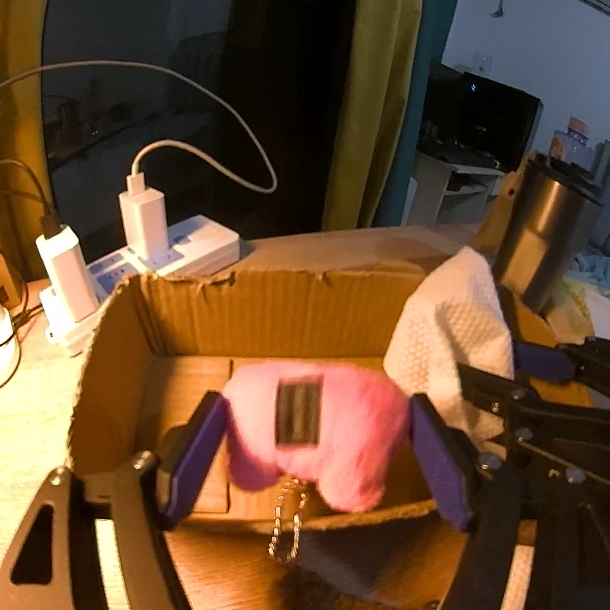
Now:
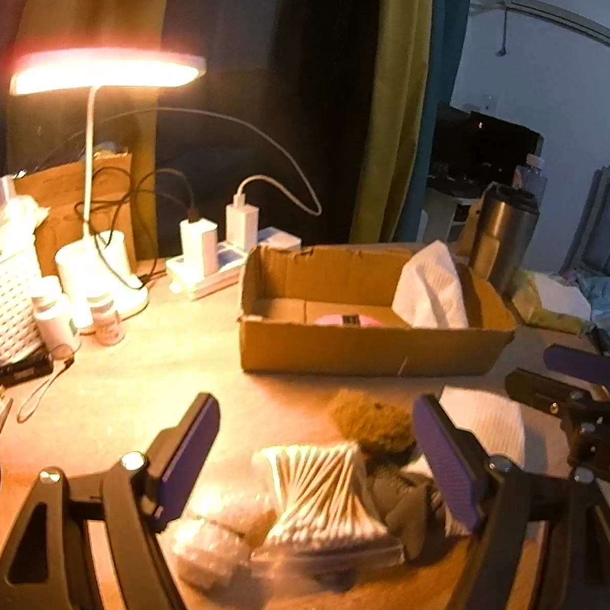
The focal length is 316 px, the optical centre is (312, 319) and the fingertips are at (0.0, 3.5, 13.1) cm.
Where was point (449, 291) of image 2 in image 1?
[492, 351]
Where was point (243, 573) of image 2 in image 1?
out of view
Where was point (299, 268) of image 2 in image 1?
[213, 308]
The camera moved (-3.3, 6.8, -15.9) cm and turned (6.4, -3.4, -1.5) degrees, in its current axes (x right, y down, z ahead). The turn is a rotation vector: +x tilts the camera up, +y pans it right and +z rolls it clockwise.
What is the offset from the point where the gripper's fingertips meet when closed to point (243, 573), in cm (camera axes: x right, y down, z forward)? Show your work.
Same point in image 1: out of view, so can't triangulate
Depth ≈ 12.7 cm
Right of the camera ≈ -3.7 cm
Down from the camera ≈ 13.8 cm
From the fingertips = (right, down, depth) - fingertips = (-3.7, 13.8, 12.7) - (0.0, 3.5, 13.1) = (-3.7, 10.3, -0.4) cm
Would the fingertips close on that exact spot? no
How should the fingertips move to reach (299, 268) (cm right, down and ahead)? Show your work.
Same point in image 1: (213, 308)
Lens distortion: small
With the camera's turn undone = (213, 308) rotated by (-6.4, 3.4, 1.5) degrees = (233, 341)
Disparity in y = 341 - 268 = 73 px
Pixels from centre = 341 - 319 = 22 px
Depth = (focal length × move down - pixels from centre × move ahead) / disparity = (316 × 6.8 - 22 × (-15.9)) / 73 = (2148.8 - (-349.8)) / 73 = 2498.6 / 73 = 34.2 cm
Right of the camera = (x - centre x) × depth / focal length = (299 - 312) × 34.2 / 316 = -1.4 cm
Down from the camera = (y - centre y) × depth / focal length = (268 - 319) × 34.2 / 316 = -5.5 cm
From the fingertips = (right, down, depth) - fingertips = (-1.4, -5.5, 34.2) - (0.0, 3.5, 13.1) = (-1.4, -9.0, 21.1) cm
Would the fingertips close on that exact spot? no
